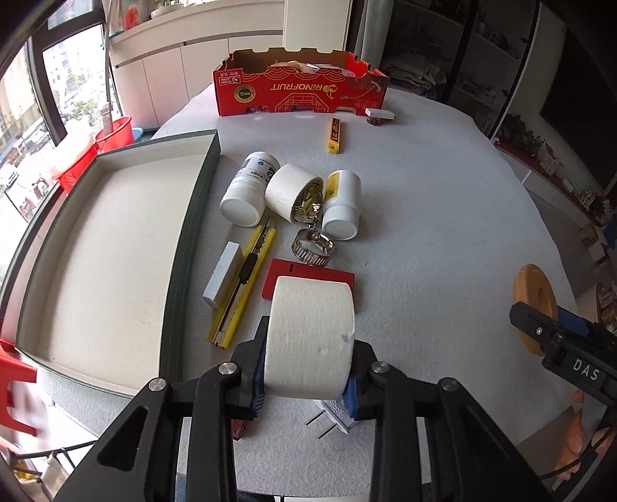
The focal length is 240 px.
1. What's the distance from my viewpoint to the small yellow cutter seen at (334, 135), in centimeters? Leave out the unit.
29.5
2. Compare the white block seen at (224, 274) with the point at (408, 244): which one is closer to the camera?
white block seen at (224, 274)
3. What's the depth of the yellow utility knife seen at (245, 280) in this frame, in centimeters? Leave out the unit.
18.0
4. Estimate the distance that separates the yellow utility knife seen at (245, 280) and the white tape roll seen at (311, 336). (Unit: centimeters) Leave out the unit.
11.5
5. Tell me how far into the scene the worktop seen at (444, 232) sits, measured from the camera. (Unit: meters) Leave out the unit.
0.231
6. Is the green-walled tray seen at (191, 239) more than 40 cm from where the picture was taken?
Nope.
